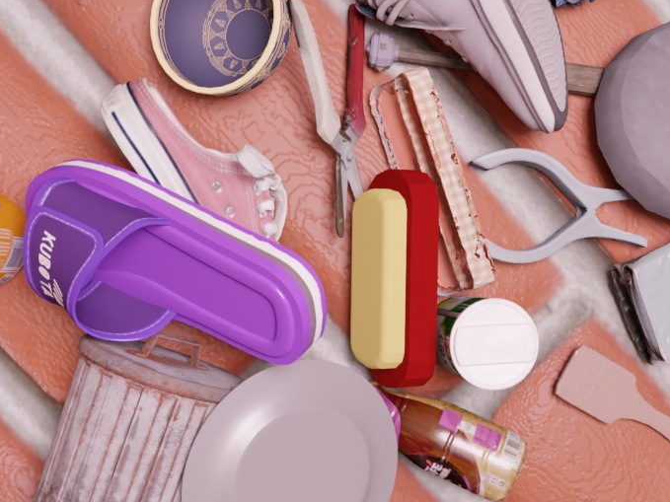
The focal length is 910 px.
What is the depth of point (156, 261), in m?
0.586
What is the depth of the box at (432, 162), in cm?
73.8
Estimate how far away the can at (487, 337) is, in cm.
71.6
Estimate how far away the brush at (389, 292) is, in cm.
71.7
